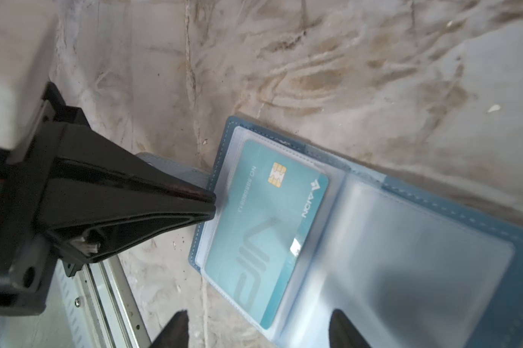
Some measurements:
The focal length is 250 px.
### What's the biggest dimension of the teal credit card? No need to be exact.
About 3 in.

### please estimate depth for the teal credit card
No need to be exact.
Approximately 5 in.

